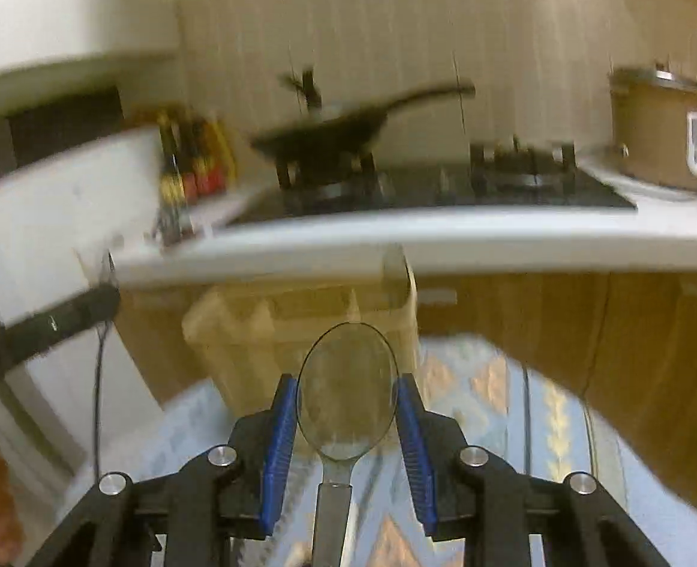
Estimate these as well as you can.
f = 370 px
In this picture, how far from the camera is the spot at [640, 406]? Tell me briefly.

The depth of the spot at [640, 406] is 50.2 centimetres.

Which one is more distant from the lens: the spot at [390, 260] or the spot at [156, 50]? Use a full sentence.

Of the spot at [390, 260] and the spot at [156, 50], the more remote from the camera is the spot at [156, 50].

Identify whichever of the spot at [533, 159] and the spot at [318, 32] lies farther from the camera. Use a full sentence.

Measured from the camera, the farther of the spot at [533, 159] and the spot at [318, 32] is the spot at [318, 32].

What distance separates the spot at [391, 62] from the camera? Use a full sentence.

The estimated depth of the spot at [391, 62] from the camera is 85.1 centimetres.

Where along the depth axis is the spot at [279, 71], counting from the camera? Tell me briefly.

The spot at [279, 71] sits 92.7 centimetres from the camera.

Distance between the spot at [156, 50] and the spot at [390, 260] please
Use a full sentence.

The distance of the spot at [156, 50] from the spot at [390, 260] is about 98.6 centimetres.

